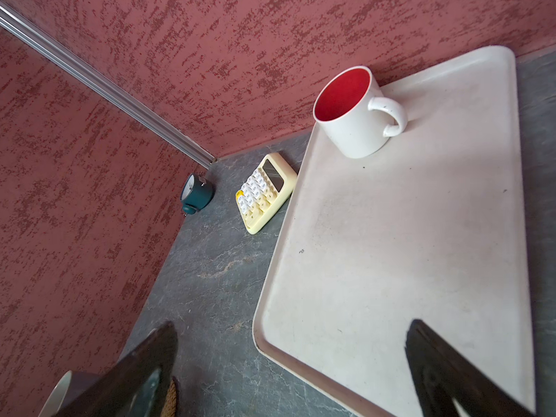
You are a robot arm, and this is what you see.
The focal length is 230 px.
> how long is the red-lined cup
0.110 m
> From this vantage point, how far off is the tray?
0.249 m
> Depth-wise, the calculator or the red-lined cup: which comes first?
the red-lined cup
